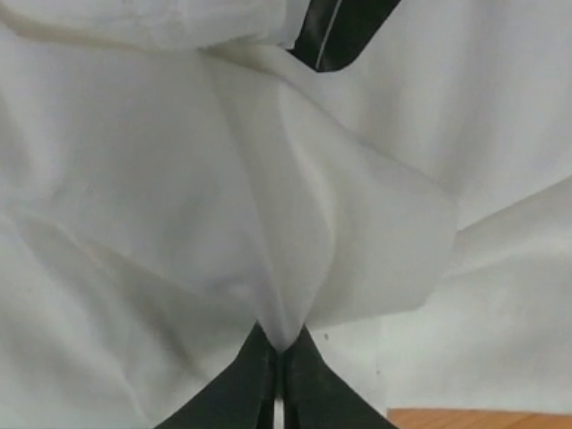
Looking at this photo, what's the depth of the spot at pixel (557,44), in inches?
5.2
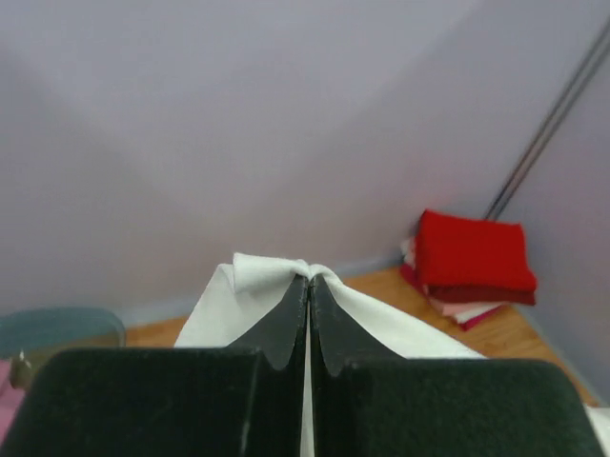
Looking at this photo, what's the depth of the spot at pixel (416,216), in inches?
35.7
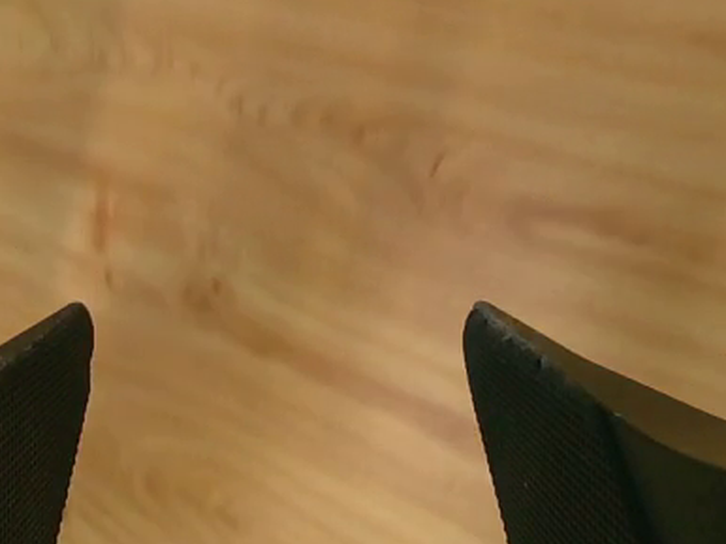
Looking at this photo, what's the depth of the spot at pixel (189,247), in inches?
14.9
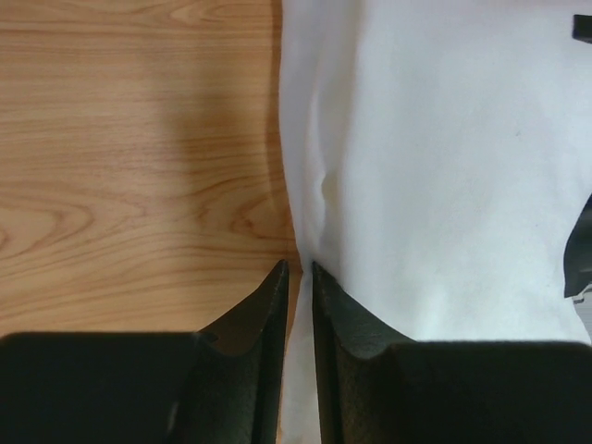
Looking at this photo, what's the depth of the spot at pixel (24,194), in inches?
4.7
